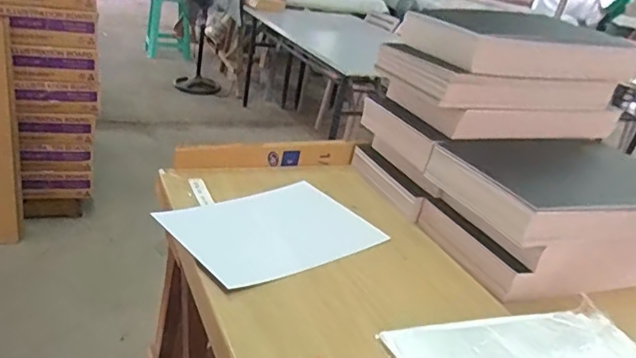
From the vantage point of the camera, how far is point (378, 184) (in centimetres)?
133.0

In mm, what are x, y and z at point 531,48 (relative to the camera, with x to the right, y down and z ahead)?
(388, -237, 1094)

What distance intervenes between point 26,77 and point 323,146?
1715 mm

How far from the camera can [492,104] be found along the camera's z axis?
109.5cm

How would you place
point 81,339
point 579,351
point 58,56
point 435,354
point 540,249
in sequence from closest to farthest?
1. point 435,354
2. point 579,351
3. point 540,249
4. point 81,339
5. point 58,56

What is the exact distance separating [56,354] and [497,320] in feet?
5.637

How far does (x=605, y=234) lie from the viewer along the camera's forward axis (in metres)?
0.925

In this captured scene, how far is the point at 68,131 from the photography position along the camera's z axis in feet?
8.326

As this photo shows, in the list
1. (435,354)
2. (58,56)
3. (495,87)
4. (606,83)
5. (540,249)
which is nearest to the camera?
(435,354)

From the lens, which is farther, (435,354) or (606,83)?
(606,83)

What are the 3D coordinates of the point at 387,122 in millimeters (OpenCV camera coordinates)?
(163, -134, 1361)

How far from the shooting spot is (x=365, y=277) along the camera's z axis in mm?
903

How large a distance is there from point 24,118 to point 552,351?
93.83 inches

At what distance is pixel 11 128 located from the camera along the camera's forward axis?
7.660ft

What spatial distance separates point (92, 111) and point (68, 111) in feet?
0.408

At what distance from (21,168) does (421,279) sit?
90.97 inches

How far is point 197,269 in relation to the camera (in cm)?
81.3

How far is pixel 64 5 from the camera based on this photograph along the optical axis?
2.294 metres

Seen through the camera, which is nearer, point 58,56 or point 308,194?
point 308,194

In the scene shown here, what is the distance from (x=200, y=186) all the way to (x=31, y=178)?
190.6 centimetres

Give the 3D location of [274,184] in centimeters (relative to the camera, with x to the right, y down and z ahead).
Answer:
(-10.7, 1.4, 124.3)

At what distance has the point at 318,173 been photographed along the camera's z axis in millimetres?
1320

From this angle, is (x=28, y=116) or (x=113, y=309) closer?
(x=113, y=309)
